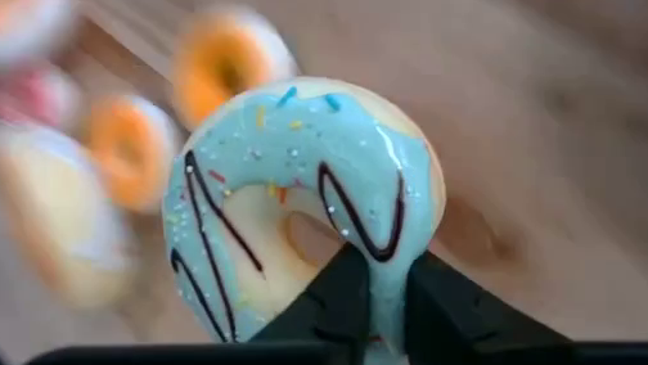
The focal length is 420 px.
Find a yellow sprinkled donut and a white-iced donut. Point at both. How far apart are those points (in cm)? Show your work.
Yellow sprinkled donut: pixel (134, 133), depth: about 17.3 cm
White-iced donut: pixel (71, 229), depth: about 15.3 cm
Difference across the image: about 4.1 cm
Depth difference = 17.3 - 15.3 = 2.0 cm
Straight-line distance = sqrt(difference across the image^2 + depth difference^2) = sqrt(4.1^2 + 2.0^2) = 4.6 cm
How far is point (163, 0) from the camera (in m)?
0.179
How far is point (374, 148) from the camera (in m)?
0.090
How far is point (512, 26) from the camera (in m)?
0.124
